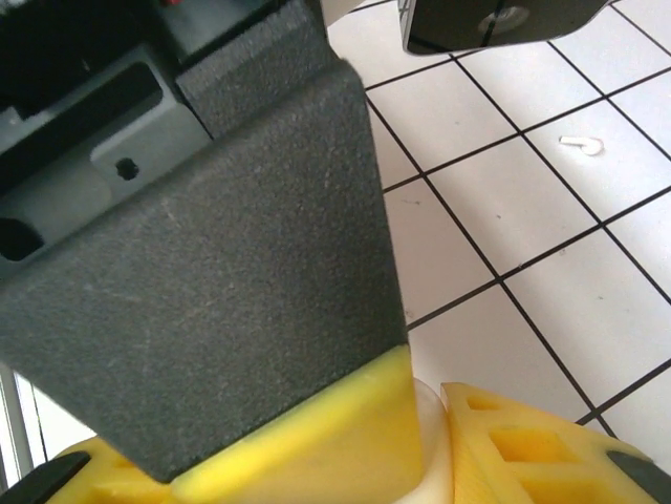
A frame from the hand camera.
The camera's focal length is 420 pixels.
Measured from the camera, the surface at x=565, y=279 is 0.293 m away.
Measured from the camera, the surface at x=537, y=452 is 0.070 m away.
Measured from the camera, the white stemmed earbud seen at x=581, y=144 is 0.340 m away.
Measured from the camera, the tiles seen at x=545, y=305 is 0.284 m away.
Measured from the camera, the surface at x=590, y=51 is 0.399 m away.
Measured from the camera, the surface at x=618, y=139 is 0.352 m away.
